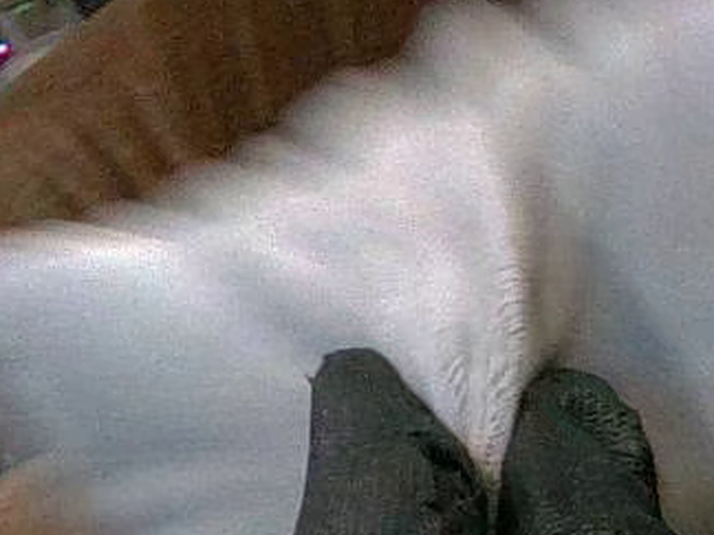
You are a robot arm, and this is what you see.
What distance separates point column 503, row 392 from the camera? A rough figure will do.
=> About 8cm
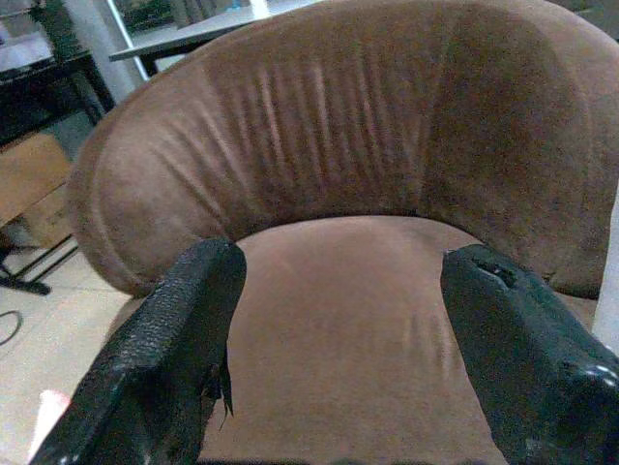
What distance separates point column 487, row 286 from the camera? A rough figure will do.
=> About 8cm
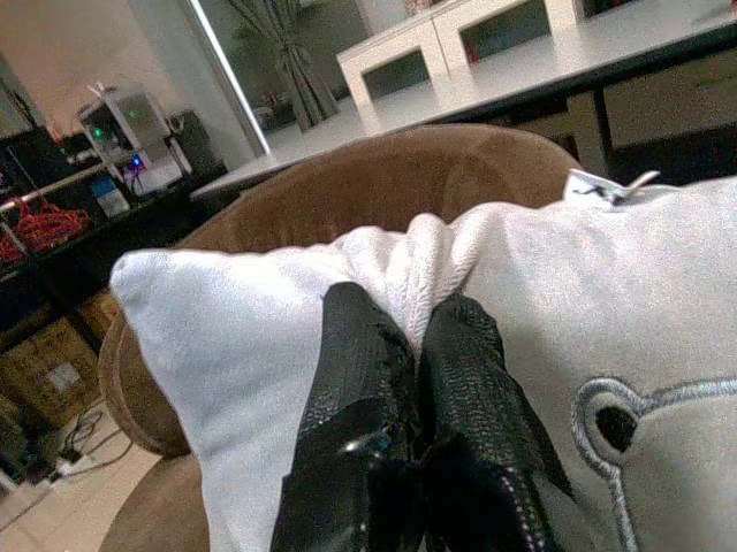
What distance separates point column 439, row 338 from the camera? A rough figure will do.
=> About 8cm
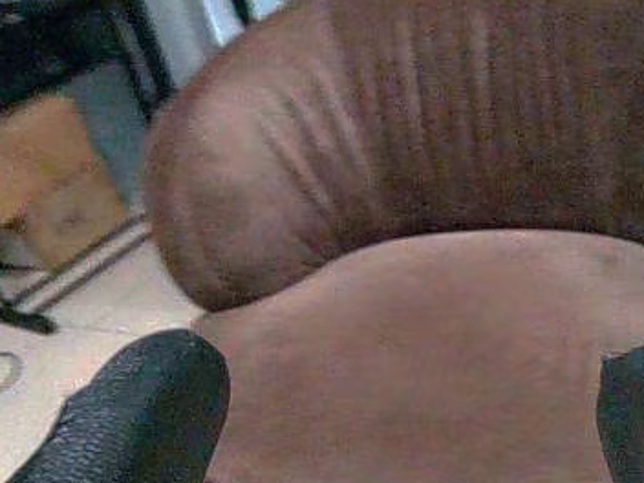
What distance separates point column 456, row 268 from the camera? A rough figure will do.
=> About 90cm
